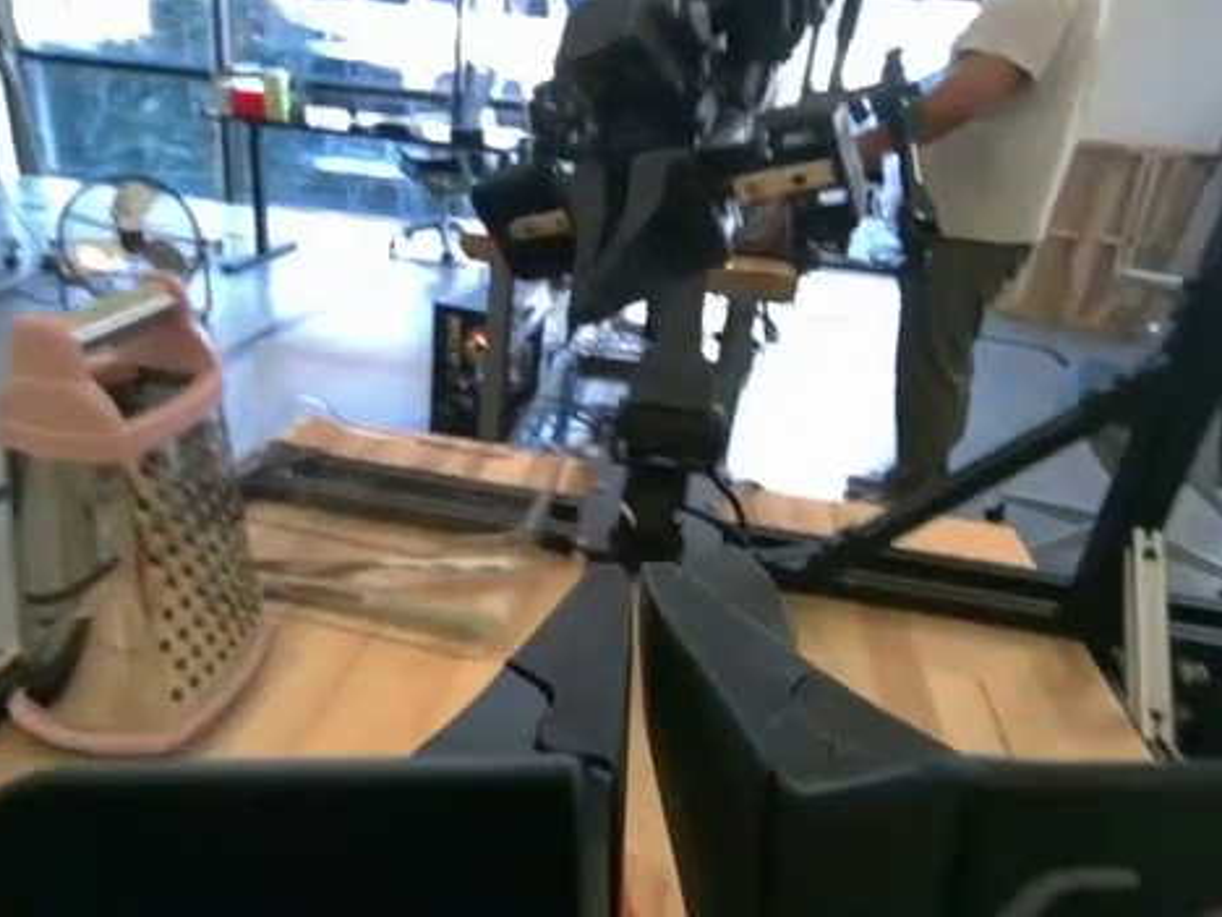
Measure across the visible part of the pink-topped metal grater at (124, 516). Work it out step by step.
Physical span: about 12.2 cm
Edge pixels: (13, 522), (242, 511)
Span in pixels = sqrt((242 - 13)^2 + (522 - 511)^2) = 229 px
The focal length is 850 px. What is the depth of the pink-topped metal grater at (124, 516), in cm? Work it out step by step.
Depth = focal length * physical span / span in pixels = 850 * 12.2 / 229 = 45.3 cm
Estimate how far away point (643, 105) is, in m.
0.373
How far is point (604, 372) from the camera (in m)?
2.959
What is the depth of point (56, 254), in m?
3.585
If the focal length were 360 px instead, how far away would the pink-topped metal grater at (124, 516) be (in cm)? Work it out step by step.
Depth = focal length * physical span / span in pixels = 360 * 12.2 / 229 = 19.2 cm
